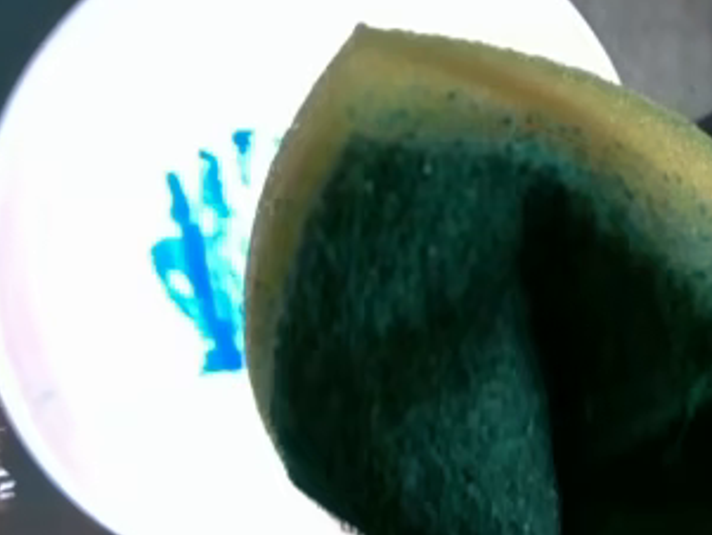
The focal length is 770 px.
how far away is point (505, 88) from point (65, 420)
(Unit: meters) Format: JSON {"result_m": 0.175}
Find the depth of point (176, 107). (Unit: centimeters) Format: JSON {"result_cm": 20.5}
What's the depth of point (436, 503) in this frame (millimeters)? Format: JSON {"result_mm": 69}
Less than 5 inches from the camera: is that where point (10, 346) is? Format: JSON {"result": false}
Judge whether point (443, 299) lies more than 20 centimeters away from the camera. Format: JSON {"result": false}
